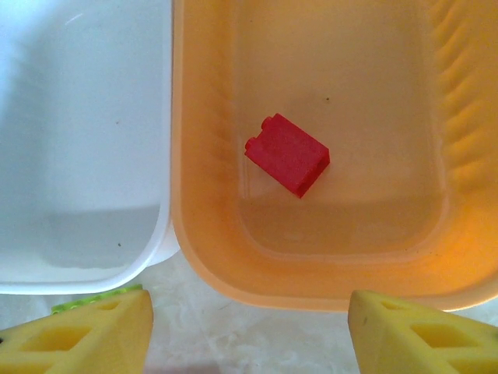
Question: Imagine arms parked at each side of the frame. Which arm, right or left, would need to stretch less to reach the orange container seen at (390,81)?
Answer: Right

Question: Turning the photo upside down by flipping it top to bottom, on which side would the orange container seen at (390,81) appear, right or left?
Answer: Right

